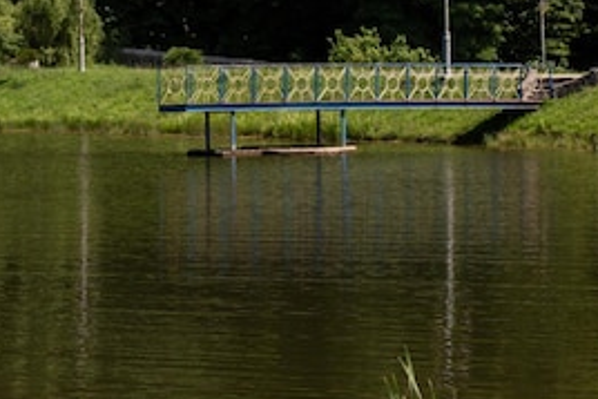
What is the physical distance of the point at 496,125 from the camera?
161ft

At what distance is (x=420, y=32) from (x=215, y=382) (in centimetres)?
4221

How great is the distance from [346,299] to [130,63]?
3997 centimetres

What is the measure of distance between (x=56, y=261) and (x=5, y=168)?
14.8m

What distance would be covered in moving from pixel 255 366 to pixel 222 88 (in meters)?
29.8

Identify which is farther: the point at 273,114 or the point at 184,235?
the point at 273,114

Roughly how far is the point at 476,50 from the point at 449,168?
61.1 ft

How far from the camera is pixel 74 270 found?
26.7 meters

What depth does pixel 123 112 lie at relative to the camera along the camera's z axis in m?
53.3

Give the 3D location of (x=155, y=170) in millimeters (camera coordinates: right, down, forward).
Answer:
(-2863, -576, 41752)

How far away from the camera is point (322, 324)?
22.4 meters

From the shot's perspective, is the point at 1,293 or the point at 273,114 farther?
the point at 273,114

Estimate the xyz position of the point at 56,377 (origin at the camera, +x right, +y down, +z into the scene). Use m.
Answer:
(-2.23, 1.65, 19.43)

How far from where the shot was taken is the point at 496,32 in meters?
60.2

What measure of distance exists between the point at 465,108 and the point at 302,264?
2221cm

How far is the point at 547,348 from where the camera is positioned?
20898mm

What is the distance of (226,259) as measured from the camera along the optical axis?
27884 mm

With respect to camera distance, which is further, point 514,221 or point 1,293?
point 514,221

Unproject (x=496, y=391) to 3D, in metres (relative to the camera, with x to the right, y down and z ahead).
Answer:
(1.75, 1.70, 18.75)

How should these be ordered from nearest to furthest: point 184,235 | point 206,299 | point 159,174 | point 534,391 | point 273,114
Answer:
point 534,391 < point 206,299 < point 184,235 < point 159,174 < point 273,114

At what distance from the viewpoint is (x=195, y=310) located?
23348 millimetres

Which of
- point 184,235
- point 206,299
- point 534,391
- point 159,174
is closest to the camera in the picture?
point 534,391

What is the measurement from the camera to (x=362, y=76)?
49927 mm
